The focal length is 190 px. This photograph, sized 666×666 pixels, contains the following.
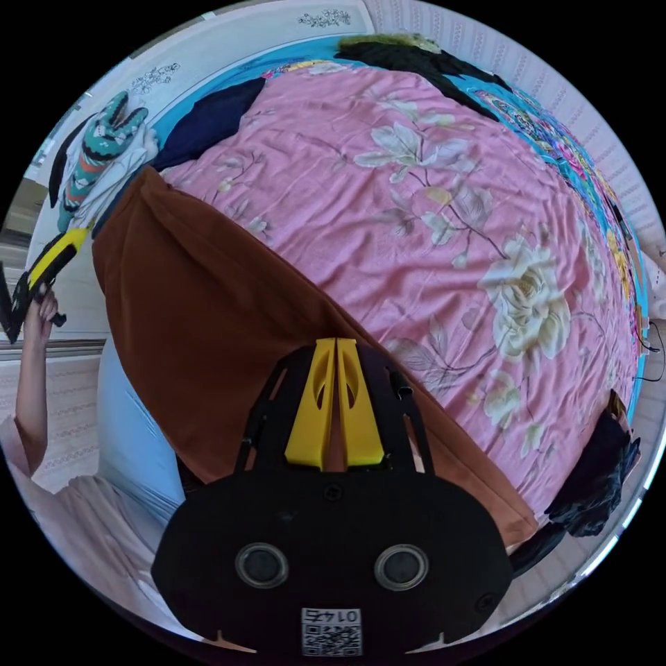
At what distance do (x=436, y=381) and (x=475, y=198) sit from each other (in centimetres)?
23.4

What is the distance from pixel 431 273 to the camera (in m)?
0.175

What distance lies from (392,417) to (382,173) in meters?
0.256

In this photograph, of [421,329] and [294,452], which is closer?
[294,452]

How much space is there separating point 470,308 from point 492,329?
0.116 feet

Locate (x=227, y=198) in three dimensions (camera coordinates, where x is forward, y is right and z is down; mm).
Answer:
(195, -145, -190)

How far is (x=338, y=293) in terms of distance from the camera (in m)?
0.181

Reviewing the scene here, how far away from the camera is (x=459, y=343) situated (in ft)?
0.553

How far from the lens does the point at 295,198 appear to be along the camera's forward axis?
18.9cm

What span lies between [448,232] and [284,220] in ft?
0.606

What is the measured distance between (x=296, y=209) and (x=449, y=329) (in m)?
0.210

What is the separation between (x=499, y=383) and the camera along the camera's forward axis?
0.161 m

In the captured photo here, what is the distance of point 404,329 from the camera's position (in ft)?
0.578

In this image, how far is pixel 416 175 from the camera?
0.572ft

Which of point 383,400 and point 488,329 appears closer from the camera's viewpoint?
point 383,400

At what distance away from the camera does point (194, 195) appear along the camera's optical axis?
200mm

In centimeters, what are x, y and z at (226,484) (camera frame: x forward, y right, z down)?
(4.3, -3.3, 4.4)

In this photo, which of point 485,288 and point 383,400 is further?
point 485,288

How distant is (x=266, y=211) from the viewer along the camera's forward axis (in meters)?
0.190

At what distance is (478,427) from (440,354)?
0.312 ft

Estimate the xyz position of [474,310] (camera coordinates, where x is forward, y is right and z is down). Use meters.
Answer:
(0.168, 0.145, -0.030)
